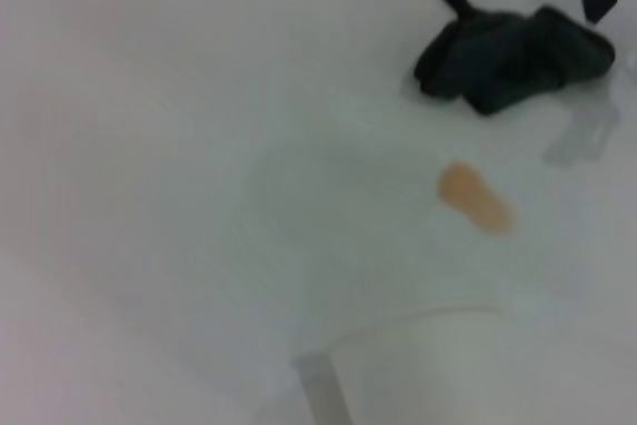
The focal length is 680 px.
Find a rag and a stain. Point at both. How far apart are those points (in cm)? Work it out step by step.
Rag: pixel (513, 58), depth ≈ 40.3 cm
Stain: pixel (475, 197), depth ≈ 37.1 cm
Gap across the image ≈ 8.9 cm
Depth gap = 40.3 − 37.1 = 3.2 cm
Total distance = √(gap across the image² + depth gap²) = √(8.9² + 3.2²) = 9.5 cm
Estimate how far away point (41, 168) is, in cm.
32.3
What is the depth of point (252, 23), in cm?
40.6
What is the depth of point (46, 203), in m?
0.314
